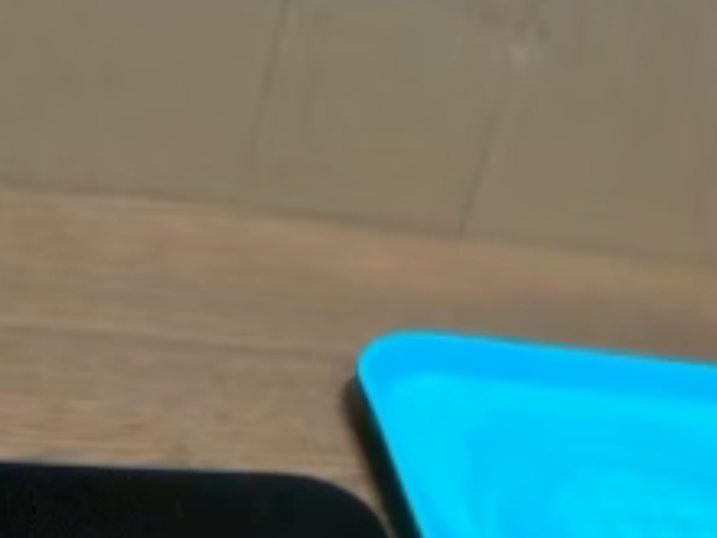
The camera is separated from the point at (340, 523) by 340 mm.
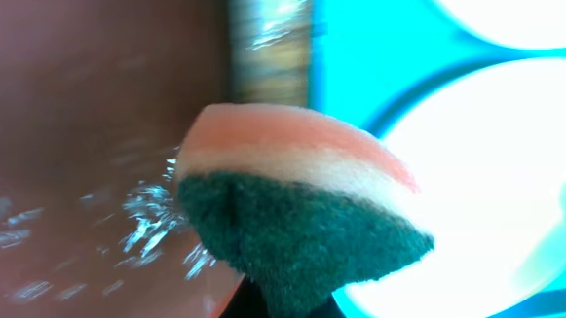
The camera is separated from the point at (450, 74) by 165 mm.
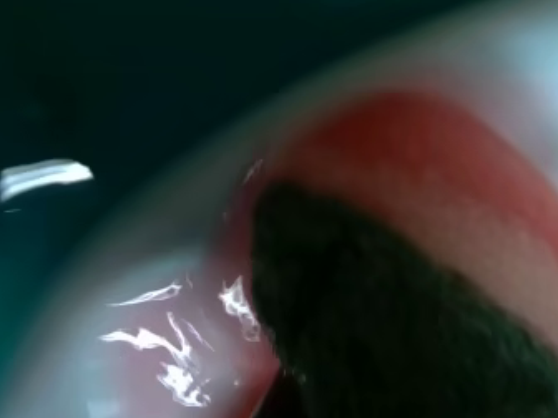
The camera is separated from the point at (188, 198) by 82 mm.
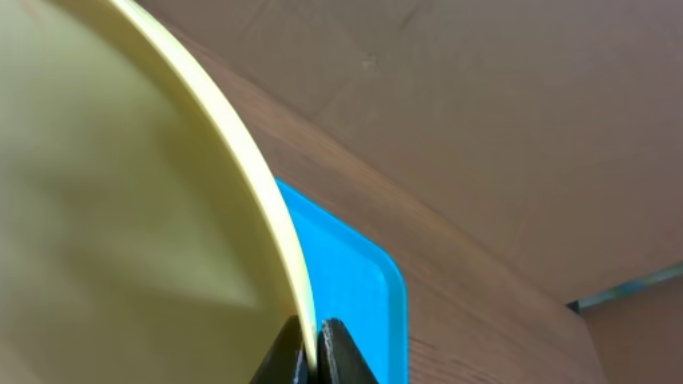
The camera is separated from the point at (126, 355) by 122 mm.
